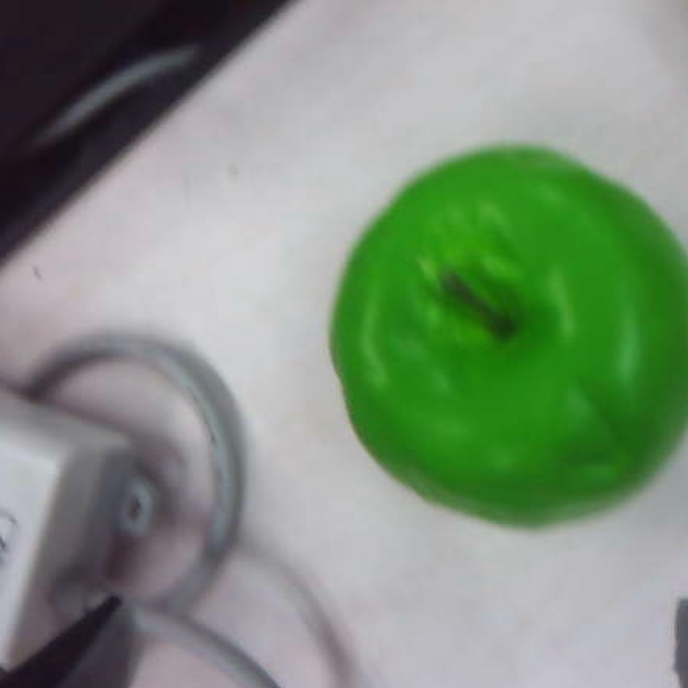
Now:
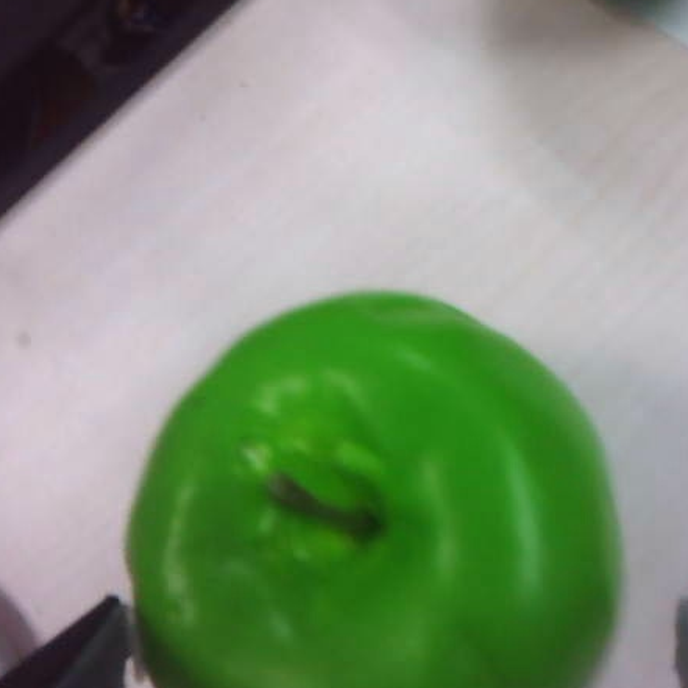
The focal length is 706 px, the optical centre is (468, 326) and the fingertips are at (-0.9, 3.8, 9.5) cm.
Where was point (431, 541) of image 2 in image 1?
[555, 325]
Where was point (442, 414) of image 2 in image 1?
[568, 240]
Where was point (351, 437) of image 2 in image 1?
[498, 253]
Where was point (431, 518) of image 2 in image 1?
[555, 311]
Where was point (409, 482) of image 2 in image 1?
[539, 291]
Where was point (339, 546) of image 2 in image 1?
[485, 337]
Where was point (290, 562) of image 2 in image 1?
[452, 344]
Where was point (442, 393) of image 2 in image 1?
[568, 220]
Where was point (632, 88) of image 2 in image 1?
out of view
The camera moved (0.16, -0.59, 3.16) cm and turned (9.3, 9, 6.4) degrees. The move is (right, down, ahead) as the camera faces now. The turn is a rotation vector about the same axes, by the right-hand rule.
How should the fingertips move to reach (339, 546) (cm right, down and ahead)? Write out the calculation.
Same point in image 1: (485, 337)
Lens distortion: small
With the camera's turn undone = (485, 337) rotated by (-9.3, -9, -6.4) degrees = (381, 458)
Shift in y = 458 − 546 = -88 px
Pixels from centre = 458 − 326 = 132 px
Depth = (focal length × move down − pixels from centre × move ahead) ÷ shift = (706 × (-0.59) − 132 × 3.16) ÷ (-88) = (-416.54 − 417.12) ÷ (-88) = -833.66 ÷ (-88) = 9.5 cm
Right of the camera = (x − centre x) × depth ÷ focal length = (339 − 468) × 9.5 ÷ 706 = -1.7 cm
Down from the camera = (y − centre y) × depth ÷ focal length = (546 − 326) × 9.5 ÷ 706 = 3.0 cm
From the fingertips = (right, down, depth) − fingertips = (-1.7, 3.0, 9.5) − (-0.9, 3.8, 9.5) = (-0.8, -0.8, 0.0) cm
Between the fingers? yes
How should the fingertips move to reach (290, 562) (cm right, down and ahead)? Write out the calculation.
Same point in image 1: (452, 344)
Lens distortion: small
With the camera's turn undone = (452, 344) rotated by (-9.3, -9, -6.4) degrees = (347, 469)
Shift in y = 469 − 562 = -93 px
Pixels from centre = 469 − 326 = 143 px
Depth = (focal length × move down − pixels from centre × move ahead) ÷ shift = (706 × (-0.59) − 143 × 3.16) ÷ (-93) = (-416.54 − 451.88) ÷ (-93) = -868.42 ÷ (-93) = 9.3 cm
Right of the camera = (x − centre x) × depth ÷ focal length = (290 − 468) × 9.3 ÷ 706 = -2.3 cm
Down from the camera = (y − centre y) × depth ÷ focal length = (562 − 326) × 9.3 ÷ 706 = 3.1 cm
From the fingertips = (right, down, depth) − fingertips = (-2.3, 3.1, 9.3) − (-0.9, 3.8, 9.5) = (-1.4, -0.7, -0.2) cm
Between the fingers? yes
